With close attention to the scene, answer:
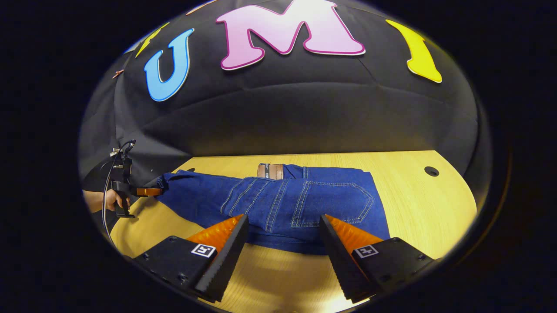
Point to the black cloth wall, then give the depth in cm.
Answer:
(304, 117), 38.2 cm

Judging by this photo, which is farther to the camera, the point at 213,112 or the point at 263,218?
the point at 213,112

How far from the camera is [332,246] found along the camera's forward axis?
0.091 meters

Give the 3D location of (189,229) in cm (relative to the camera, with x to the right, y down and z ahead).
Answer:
(-22.9, 20.1, 25.8)

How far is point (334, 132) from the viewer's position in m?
0.397

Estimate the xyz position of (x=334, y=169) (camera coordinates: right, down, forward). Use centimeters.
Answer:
(14.2, 2.9, 33.7)

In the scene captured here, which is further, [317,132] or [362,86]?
[317,132]

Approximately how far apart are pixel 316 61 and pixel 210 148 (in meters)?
0.565

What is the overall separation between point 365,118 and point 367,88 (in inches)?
4.04

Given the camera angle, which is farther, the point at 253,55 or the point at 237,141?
the point at 237,141

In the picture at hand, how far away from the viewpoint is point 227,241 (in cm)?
8.7

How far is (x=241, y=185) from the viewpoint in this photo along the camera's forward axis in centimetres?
32.2

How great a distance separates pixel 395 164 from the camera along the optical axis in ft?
1.053

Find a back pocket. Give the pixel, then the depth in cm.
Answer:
(335,202), 23.6 cm

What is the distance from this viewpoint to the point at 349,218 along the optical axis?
0.198 m

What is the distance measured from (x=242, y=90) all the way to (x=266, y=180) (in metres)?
0.295

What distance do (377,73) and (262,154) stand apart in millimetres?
510

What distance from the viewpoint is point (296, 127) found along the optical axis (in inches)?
16.33

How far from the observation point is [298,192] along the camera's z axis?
0.922 feet

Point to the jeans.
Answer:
(304,204)
